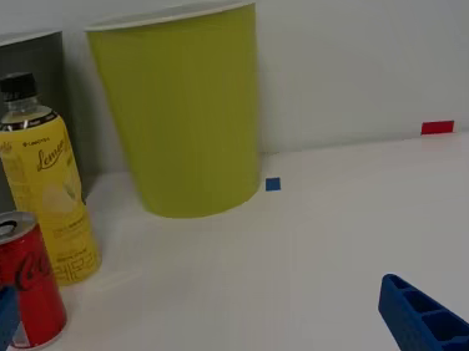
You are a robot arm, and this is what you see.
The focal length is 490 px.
the yellow bottle maximum length	209 millimeters
the yellow bottle physical width	63 millimeters
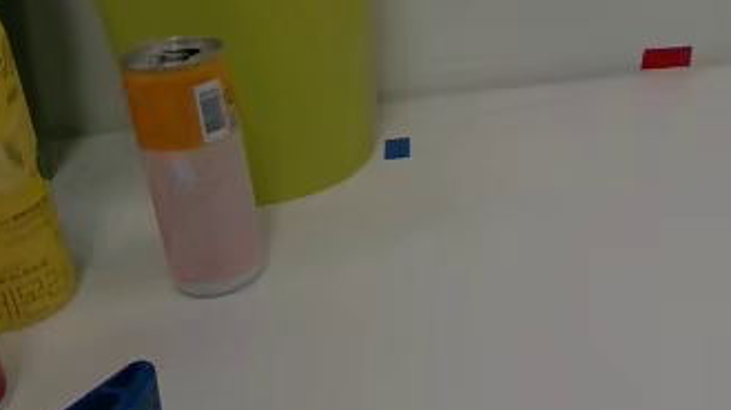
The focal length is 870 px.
the orange can maximum length	139 millimeters
the orange can physical width	50 millimeters
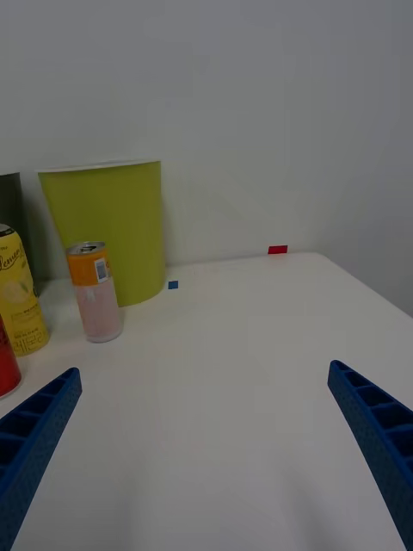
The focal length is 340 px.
the orange-and-pink can maximum length	141 millimeters
the orange-and-pink can physical width	50 millimeters
